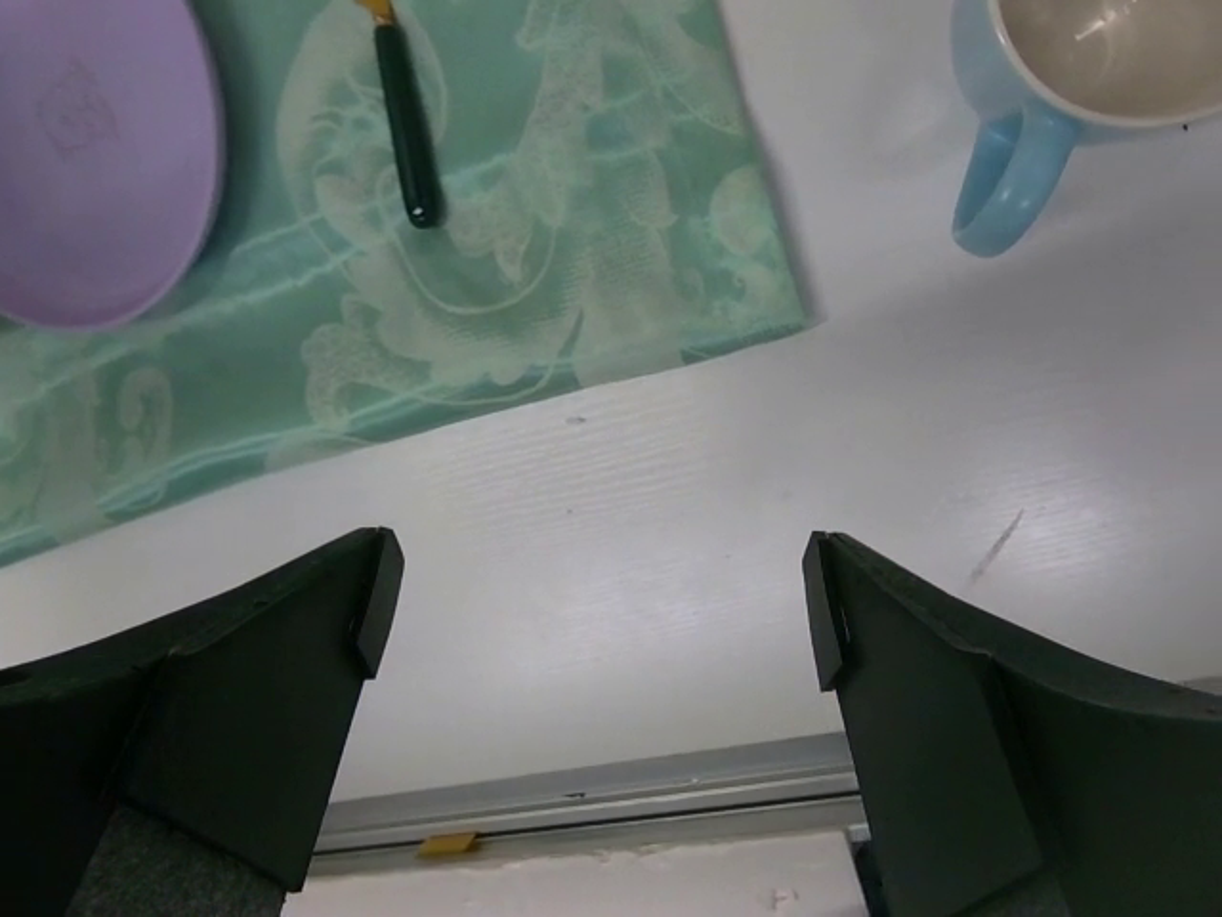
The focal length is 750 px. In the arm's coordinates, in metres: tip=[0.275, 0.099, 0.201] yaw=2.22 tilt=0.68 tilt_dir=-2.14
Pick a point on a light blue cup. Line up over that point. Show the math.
Light blue cup: at (1104, 77)
Spot straight below the gripper: (733, 398)
Offset right in the image ≈ 0.126 m
Offset up in the image ≈ 0.120 m
Image right, in the arm's axes = (cos(yaw), sin(yaw)) = (cos(2.22), sin(2.22)) = (-0.605, 0.797)
Image up, in the arm's axes = (-sin(yaw), cos(yaw)) = (-0.797, -0.605)
Move = offset right * image right + offset up * image up = 0.126 * (-0.605, 0.797) + 0.120 * (-0.797, -0.605) = (-0.172, 0.028) m
Target = tip + move = (0.275, 0.099) + (-0.172, 0.028) = (0.103, 0.127) m
Distance to move = sqrt((-0.172)^2 + 0.028^2) = 0.174 m
Lined up to begin with (within 0.02 m)? 0.174 >= 0.02, so no
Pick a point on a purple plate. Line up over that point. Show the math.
Purple plate: at (111, 138)
Spot straight below the gripper: (733, 398)
Offset right in the image ≈ -0.295 m
Offset up in the image ≈ 0.114 m
Image right, in the arm's axes = (cos(yaw), sin(yaw)) = (cos(2.22), sin(2.22)) = (-0.605, 0.797)
Image up, in the arm's axes = (-sin(yaw), cos(yaw)) = (-0.797, -0.605)
Move = offset right * image right + offset up * image up = -0.295 * (-0.605, 0.797) + 0.114 * (-0.797, -0.605) = (0.088, -0.304) m
Target = tip + move = (0.275, 0.099) + (0.088, -0.304) = (0.363, -0.205) m
Distance to move = sqrt(0.088^2 + (-0.304)^2) = 0.316 m
Lined up to begin with (within 0.02 m)? 0.316 >= 0.02, so no
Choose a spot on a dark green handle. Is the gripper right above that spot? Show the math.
Dark green handle: at (405, 106)
Spot straight below the gripper: (733, 398)
Offset right in the image ≈ -0.139 m
Offset up in the image ≈ 0.119 m
Image right, in the arm's axes = (cos(yaw), sin(yaw)) = (cos(2.22), sin(2.22)) = (-0.605, 0.797)
Image up, in the arm's axes = (-sin(yaw), cos(yaw)) = (-0.797, -0.605)
Move = offset right * image right + offset up * image up = -0.139 * (-0.605, 0.797) + 0.119 * (-0.797, -0.605) = (-0.011, -0.183) m
Target = tip + move = (0.275, 0.099) + (-0.011, -0.183) = (0.264, -0.084) m
Distance to move = sqrt((-0.011)^2 + (-0.183)^2) = 0.183 m
Lined up (within 0.02 m)? 0.183 >= 0.02, so no
